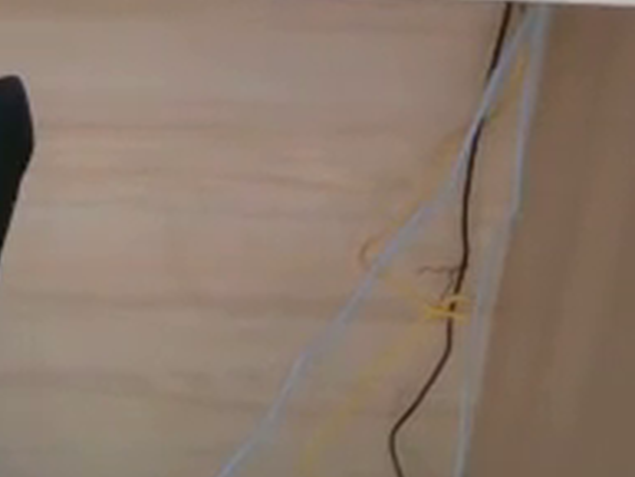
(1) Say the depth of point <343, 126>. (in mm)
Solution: 810
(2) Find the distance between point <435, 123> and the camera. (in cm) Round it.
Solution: 80
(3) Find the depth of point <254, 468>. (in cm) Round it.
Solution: 110
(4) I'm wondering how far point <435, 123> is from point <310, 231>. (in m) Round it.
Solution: 0.15
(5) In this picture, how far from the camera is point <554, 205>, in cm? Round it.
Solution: 72
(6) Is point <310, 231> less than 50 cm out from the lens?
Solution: Nope.
